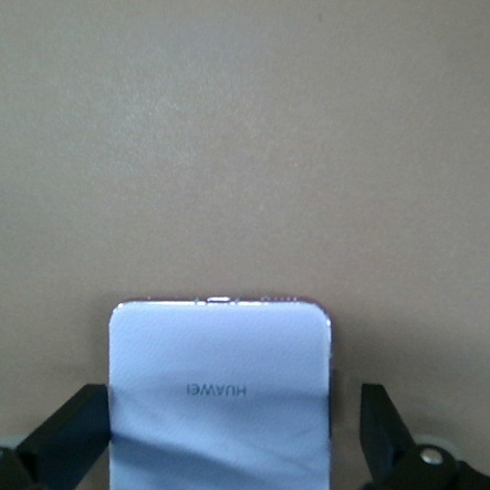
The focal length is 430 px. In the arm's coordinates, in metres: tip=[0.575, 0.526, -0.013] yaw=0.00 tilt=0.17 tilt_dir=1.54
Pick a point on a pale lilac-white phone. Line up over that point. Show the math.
Pale lilac-white phone: at (220, 397)
Where the gripper would land: (238, 394)
Error right in the image ≈ -0.004 m
Error up in the image ≈ 0.005 m
Image right, in the arm's axes = (cos(yaw), sin(yaw)) = (cos(0.00), sin(0.00)) = (1.000, 0.000)
Image up, in the arm's axes = (-sin(yaw), cos(yaw)) = (0.000, 1.000)
Move = error right · image right + error up · image up = -0.004 · (1.000, 0.000) + 0.005 · (0.000, 1.000) = (-0.004, 0.005) m
New position = tip + move = (0.575, 0.526) + (-0.004, 0.005) = (0.571, 0.531) m
Distance to move = √((-0.004)² + 0.005²) = 0.006 m
Lined up to begin with (within 0.02 m)? 0.006 < 0.02, so yes
